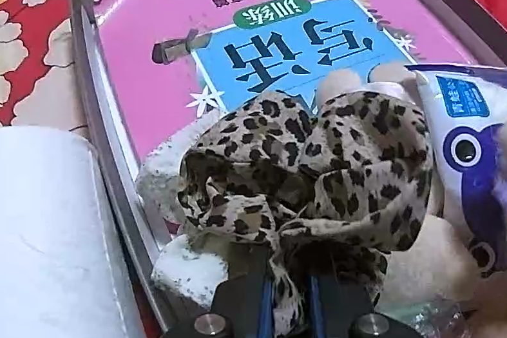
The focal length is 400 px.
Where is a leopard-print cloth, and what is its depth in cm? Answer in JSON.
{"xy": [277, 176], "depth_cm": 11.5}
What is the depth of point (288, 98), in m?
0.130
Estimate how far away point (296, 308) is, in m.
0.101
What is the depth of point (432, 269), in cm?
12.4
